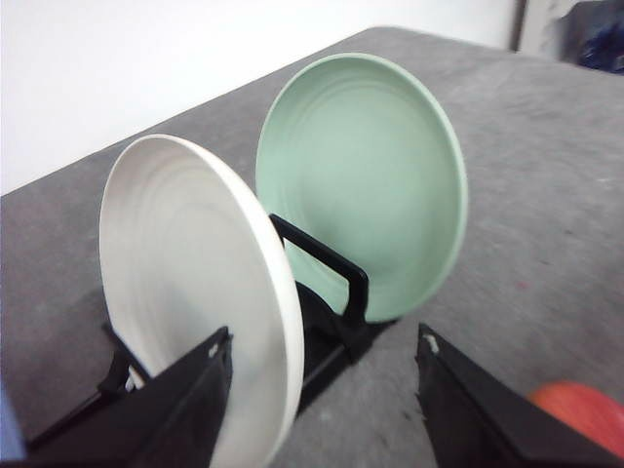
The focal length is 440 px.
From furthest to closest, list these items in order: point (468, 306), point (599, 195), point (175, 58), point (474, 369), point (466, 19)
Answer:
1. point (466, 19)
2. point (175, 58)
3. point (599, 195)
4. point (468, 306)
5. point (474, 369)

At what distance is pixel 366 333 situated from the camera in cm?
34.7

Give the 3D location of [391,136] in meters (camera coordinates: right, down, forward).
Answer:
(0.050, -0.073, 0.333)

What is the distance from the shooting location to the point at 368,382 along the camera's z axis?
1.111ft

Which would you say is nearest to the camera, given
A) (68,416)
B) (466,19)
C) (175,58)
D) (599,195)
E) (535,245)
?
(68,416)

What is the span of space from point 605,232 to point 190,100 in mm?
576

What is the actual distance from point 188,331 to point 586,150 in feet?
1.623

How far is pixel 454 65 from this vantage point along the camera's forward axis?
0.741m

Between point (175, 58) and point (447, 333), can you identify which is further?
point (175, 58)

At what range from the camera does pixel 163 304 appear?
326 millimetres

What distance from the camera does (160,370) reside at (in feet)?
1.067

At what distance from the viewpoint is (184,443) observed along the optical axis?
91mm

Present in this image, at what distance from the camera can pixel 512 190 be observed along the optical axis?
19.26 inches

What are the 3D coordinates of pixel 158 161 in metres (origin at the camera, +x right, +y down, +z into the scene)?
(-0.107, -0.046, 0.286)

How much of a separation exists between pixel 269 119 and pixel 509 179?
0.286m

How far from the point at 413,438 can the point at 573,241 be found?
0.254m

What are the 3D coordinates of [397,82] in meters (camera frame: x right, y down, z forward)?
(0.050, -0.105, 0.309)

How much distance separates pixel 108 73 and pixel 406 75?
17.79 inches

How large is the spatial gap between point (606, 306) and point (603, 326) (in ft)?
0.073

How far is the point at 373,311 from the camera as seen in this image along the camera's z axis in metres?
0.339

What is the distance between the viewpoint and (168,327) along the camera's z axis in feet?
1.067

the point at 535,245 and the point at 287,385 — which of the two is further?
the point at 535,245

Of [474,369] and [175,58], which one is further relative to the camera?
[175,58]
